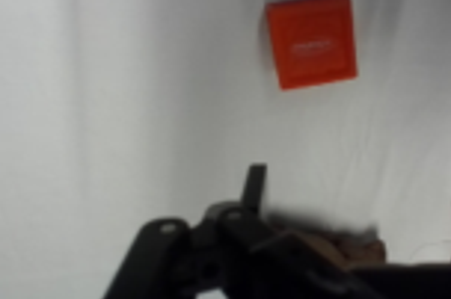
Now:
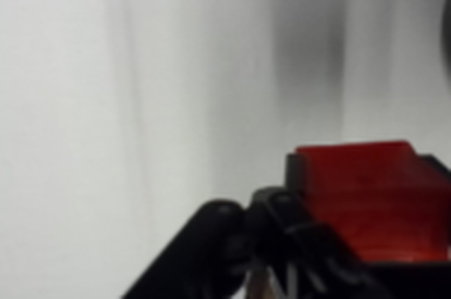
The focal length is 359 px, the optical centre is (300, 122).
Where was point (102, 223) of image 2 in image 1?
[107, 159]
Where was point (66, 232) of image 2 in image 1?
[65, 164]
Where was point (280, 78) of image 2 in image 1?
hidden
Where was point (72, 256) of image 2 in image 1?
[69, 190]
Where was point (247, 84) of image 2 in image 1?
hidden
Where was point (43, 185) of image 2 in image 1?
[42, 109]
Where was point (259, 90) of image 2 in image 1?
hidden
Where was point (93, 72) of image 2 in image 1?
out of view
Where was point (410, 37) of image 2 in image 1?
out of view
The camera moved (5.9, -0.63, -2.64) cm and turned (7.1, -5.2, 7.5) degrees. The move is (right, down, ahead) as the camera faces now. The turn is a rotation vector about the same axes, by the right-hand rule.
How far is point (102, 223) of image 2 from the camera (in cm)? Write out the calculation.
Match in image 1: (107, 159)
Lens distortion: small
Without the rotation = (107, 159) rotated by (-7.1, 5.2, -7.5) degrees = (152, 225)
Shift in x = 152 - 102 = 50 px
Pixels from centre = 152 - 300 = -148 px
Depth = (focal length * move right - pixels from centre * move ahead) / shift = (359 * 5.9 - (-148) * (-2.64)) / 50 = (2118.1 - 390.72) / 50 = 1727.38 / 50 = 34.5 cm
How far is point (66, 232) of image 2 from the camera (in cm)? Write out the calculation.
Match in image 1: (65, 164)
Lens distortion: small
Without the rotation = (65, 164) rotated by (-7.1, 5.2, -7.5) degrees = (113, 234)
Shift in x = 113 - 66 = 47 px
Pixels from centre = 113 - 300 = -187 px
Depth = (focal length * move right - pixels from centre * move ahead) / shift = (359 * 5.9 - (-187) * (-2.64)) / 47 = (2118.1 - 493.68) / 47 = 1624.42 / 47 = 34.6 cm
